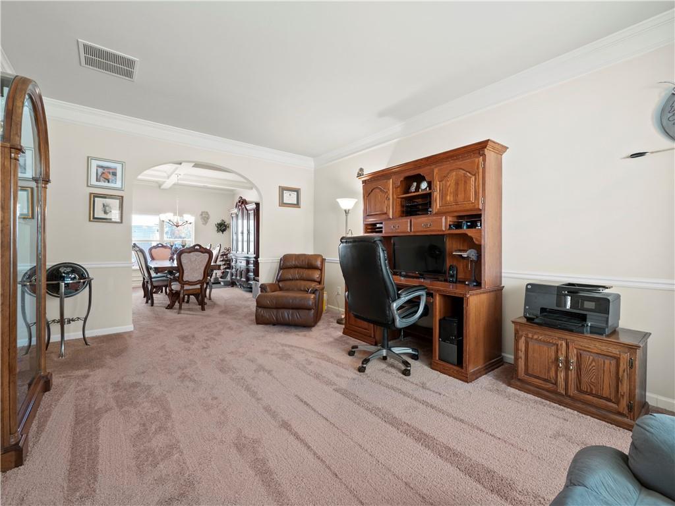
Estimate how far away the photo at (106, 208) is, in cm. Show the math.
Opposite edges: (89, 208), (123, 208)
Real size ≈ 42.0 cm
Size in pixels = 123 - 89 = 34 px
Focal length ≈ 270 px
Depth = focal length * real size / size in pixels = 270 * 42.0 / 34 = 333.5 cm
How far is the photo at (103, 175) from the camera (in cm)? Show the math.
Opposite edges: (87, 174), (124, 174)
Real size ≈ 45.4 cm
Size in pixels = 124 - 87 = 37 px
Depth = focal length * real size / size in pixels = 270 * 45.4 / 37 = 331.3 cm
